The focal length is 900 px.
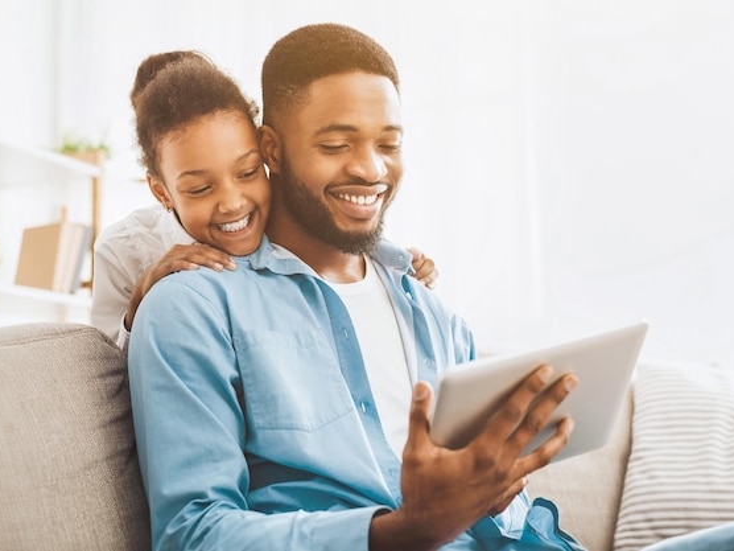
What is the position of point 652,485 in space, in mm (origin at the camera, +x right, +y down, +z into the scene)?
(515, 378, 1619)

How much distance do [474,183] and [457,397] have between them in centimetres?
238

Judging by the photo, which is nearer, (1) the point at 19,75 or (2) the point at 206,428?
(2) the point at 206,428

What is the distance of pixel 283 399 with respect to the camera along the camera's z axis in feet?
3.51

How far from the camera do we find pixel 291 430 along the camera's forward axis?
1059 mm

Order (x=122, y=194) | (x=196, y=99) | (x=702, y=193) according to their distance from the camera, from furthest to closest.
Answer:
(x=122, y=194) → (x=702, y=193) → (x=196, y=99)

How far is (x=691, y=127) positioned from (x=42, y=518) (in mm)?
2480

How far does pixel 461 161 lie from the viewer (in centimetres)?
317

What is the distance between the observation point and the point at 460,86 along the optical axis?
3202mm

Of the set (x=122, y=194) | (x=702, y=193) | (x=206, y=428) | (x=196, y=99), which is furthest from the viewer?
(x=122, y=194)

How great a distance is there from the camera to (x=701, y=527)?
1.53 metres

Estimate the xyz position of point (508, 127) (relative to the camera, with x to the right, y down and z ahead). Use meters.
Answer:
(0.49, -0.51, 3.14)

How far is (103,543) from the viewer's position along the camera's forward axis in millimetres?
1022

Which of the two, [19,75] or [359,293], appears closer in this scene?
[359,293]

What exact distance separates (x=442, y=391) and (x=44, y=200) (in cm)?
303

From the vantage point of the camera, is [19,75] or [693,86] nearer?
[693,86]

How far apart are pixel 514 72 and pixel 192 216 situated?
84.1 inches

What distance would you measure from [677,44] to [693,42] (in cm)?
5

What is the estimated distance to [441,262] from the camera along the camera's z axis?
3.17m

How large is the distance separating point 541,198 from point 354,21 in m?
0.97

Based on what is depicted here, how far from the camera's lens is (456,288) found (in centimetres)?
315

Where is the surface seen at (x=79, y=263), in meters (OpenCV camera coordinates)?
(-0.99, -0.04, 3.14)

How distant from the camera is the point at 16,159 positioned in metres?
3.08
